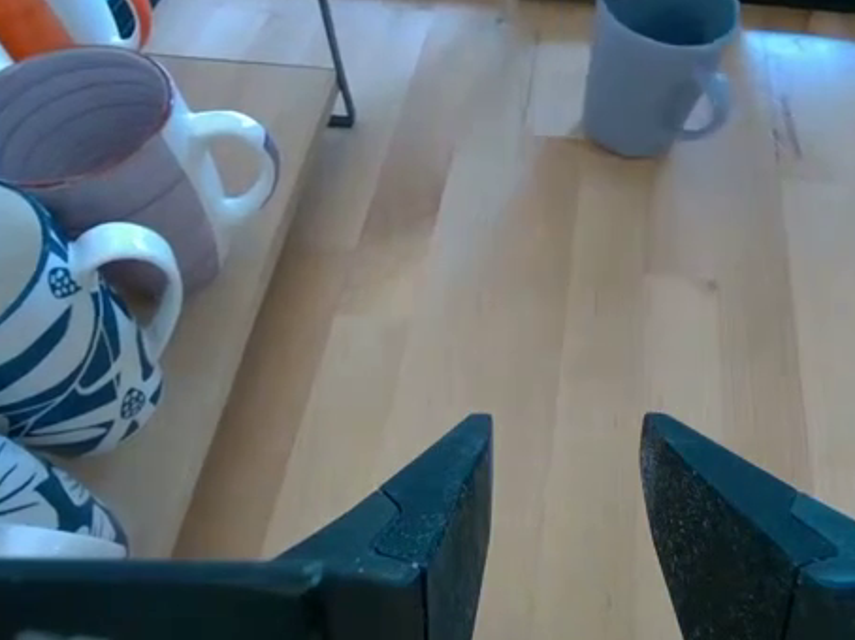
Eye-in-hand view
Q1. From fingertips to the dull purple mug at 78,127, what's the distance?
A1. 300 millimetres.

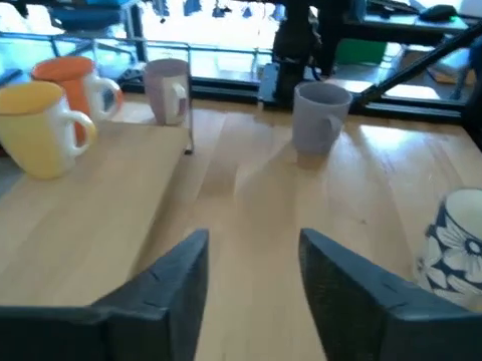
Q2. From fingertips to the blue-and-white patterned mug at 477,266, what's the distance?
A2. 294 millimetres.

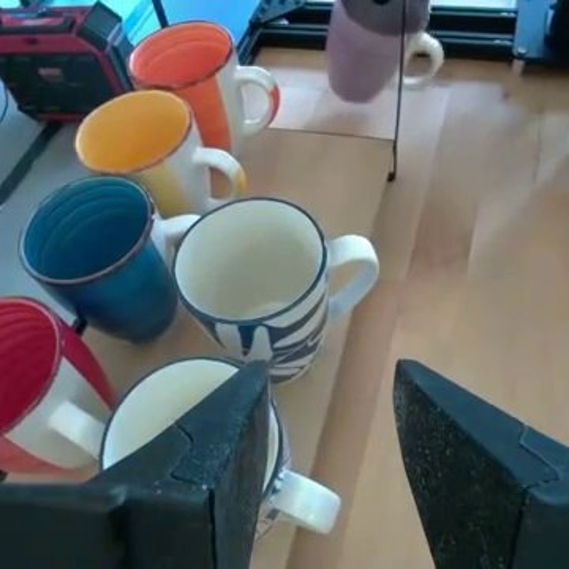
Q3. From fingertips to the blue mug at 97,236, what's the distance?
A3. 289 millimetres.

